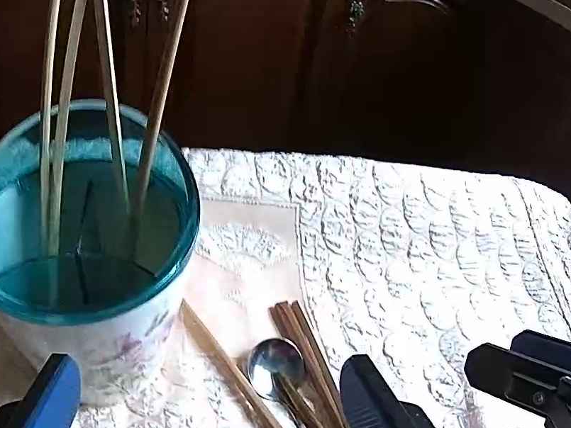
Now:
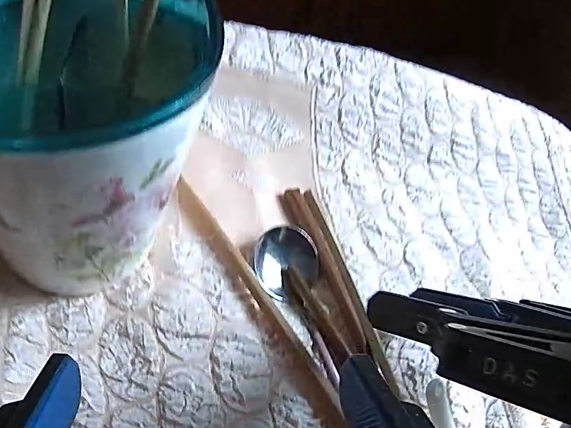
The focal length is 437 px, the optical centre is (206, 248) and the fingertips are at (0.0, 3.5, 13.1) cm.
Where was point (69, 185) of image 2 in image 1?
[91, 339]
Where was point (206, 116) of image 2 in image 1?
[204, 243]
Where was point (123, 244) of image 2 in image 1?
[137, 369]
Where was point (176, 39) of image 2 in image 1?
[166, 204]
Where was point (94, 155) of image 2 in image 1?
[110, 322]
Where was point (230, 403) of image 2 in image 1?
out of view
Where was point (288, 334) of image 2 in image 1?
out of view
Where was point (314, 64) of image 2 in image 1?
[297, 183]
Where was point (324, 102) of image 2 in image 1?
[307, 217]
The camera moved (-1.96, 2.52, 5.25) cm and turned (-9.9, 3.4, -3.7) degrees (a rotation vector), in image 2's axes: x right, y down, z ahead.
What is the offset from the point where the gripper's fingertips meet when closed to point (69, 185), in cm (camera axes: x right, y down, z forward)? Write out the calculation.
Match in image 1: (91, 339)
Lens distortion: too large to triangulate
Depth ~ 13.3 cm
Right of the camera ~ -4.4 cm
Down from the camera ~ -2.0 cm
Offset = (right, down, depth) - fingertips = (-4.4, -2.0, 13.3) - (0.0, 3.5, 13.1) = (-4.4, -5.5, 0.2) cm
If I closed now, would that point be between the fingertips? no
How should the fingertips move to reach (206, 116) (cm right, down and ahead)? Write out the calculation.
Match in image 1: (204, 243)
Lens distortion: too large to triangulate
Depth ~ 28.7 cm
Right of the camera ~ 0.0 cm
Down from the camera ~ -9.0 cm
Offset = (right, down, depth) - fingertips = (0.0, -9.0, 28.7) - (0.0, 3.5, 13.1) = (0.0, -12.5, 15.6) cm
If I closed now, would that point be between the fingertips? no
